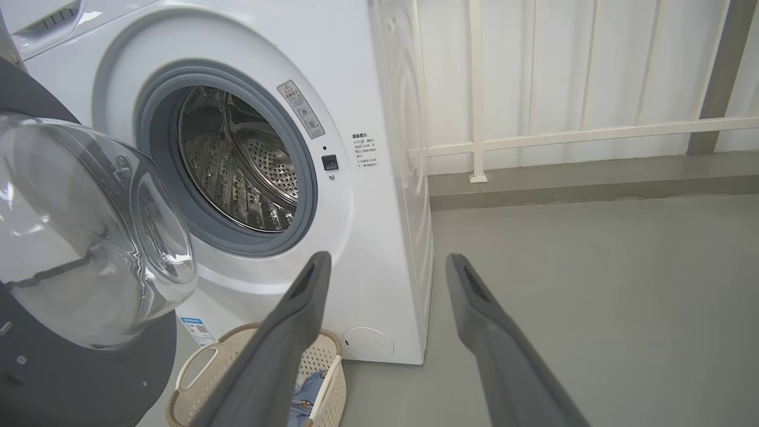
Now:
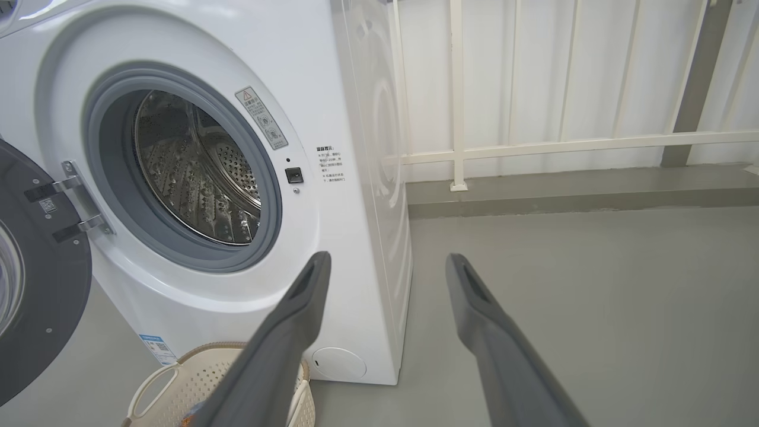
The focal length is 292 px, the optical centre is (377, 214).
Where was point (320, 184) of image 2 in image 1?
[354, 170]
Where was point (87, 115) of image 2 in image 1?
[139, 111]
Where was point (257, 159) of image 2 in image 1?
[296, 147]
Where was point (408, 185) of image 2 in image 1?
[429, 177]
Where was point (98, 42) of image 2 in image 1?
[151, 43]
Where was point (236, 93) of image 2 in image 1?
[278, 87]
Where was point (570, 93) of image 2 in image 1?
[592, 82]
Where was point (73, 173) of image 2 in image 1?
[125, 165]
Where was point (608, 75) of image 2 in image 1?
[631, 62]
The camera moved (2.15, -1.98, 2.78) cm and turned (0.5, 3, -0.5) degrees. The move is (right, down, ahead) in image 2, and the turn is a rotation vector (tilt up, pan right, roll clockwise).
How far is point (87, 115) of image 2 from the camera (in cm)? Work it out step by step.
Same point in image 1: (139, 111)
Lens distortion: too large to triangulate
Estimated depth ≈ 40.3 cm
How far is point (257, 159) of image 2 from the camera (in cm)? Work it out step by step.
Same point in image 1: (296, 147)
Lens distortion: small
Corrected for the turn = (296, 147) rotated by (-0.5, -3, 0.5) degrees = (280, 148)
Disparity in x = 280 - 257 = 23 px
Pixels from centre = 280 - 377 = -97 px
Depth = (focal length × move right - pixels from centre × move ahead) / disparity = (292 × 2.15 - (-97) × 2.78) / 23 = (627.8 - (-269.66)) / 23 = 897.46 / 23 = 39.0 cm
